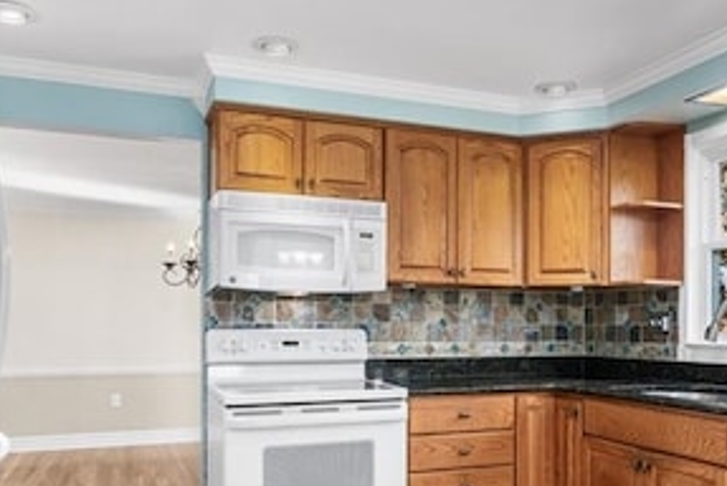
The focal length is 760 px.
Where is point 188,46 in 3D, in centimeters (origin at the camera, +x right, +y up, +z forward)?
(-69, 78, 324)

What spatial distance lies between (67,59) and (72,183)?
2969 mm

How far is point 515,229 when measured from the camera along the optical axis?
3825mm

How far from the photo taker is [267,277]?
3330 millimetres

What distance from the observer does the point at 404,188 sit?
12.0ft

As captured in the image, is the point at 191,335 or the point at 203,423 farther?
the point at 191,335

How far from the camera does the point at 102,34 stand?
314 cm

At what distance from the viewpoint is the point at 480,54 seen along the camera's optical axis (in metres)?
3.25

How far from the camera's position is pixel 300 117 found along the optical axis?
3.52 m

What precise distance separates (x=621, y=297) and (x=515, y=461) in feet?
3.67

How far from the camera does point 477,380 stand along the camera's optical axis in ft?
12.4

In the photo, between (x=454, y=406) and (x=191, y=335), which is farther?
(x=191, y=335)

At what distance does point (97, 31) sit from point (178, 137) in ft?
2.26

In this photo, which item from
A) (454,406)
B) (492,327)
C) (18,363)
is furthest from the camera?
(18,363)

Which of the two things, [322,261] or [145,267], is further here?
[145,267]

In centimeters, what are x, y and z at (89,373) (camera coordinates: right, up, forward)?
(-259, -128, 737)

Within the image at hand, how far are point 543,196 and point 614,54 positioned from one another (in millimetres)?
826

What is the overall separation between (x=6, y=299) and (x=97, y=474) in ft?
13.4

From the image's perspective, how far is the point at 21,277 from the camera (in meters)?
7.33

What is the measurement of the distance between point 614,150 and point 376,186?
1.20 meters

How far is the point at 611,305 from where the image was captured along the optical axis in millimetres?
3983

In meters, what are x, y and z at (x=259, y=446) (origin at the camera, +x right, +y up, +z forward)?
(-0.40, -0.82, 2.97)

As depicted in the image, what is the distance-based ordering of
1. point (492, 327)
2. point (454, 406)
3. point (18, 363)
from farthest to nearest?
point (18, 363) → point (492, 327) → point (454, 406)
